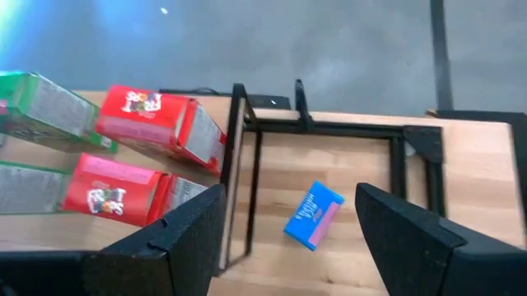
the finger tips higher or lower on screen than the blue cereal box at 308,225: higher
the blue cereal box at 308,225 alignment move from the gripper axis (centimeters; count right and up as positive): [3.5, -13.4]
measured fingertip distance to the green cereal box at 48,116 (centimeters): 24.6
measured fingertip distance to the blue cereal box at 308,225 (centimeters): 21.0
